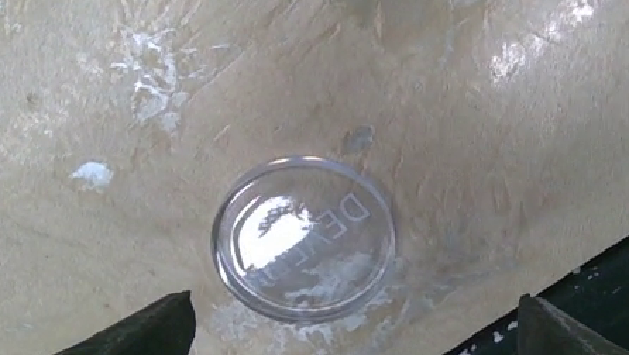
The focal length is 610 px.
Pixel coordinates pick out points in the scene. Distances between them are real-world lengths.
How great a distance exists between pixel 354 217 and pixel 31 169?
0.085m

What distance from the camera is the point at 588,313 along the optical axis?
0.172 metres

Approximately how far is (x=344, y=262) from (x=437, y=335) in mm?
39

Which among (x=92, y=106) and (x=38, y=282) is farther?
(x=38, y=282)

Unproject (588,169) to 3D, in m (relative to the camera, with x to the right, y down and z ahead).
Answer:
(0.075, -0.002, 0.158)

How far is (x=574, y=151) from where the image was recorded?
156 mm

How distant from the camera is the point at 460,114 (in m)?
0.154

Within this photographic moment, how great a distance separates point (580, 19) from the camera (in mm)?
143

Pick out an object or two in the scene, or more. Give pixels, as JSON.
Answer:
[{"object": "clear button", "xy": [302, 238]}]

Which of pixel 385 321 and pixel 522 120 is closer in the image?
pixel 522 120

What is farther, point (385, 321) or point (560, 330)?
point (385, 321)

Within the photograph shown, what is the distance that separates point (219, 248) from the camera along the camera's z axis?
0.568ft

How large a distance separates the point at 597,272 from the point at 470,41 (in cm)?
7.8

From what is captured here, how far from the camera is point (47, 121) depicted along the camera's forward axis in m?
0.162

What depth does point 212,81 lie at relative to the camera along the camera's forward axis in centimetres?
15.5

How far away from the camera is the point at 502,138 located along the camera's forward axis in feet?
0.512

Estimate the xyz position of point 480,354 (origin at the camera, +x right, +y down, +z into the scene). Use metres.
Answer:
(0.051, 0.055, 0.180)

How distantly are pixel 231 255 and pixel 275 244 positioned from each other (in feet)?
0.043
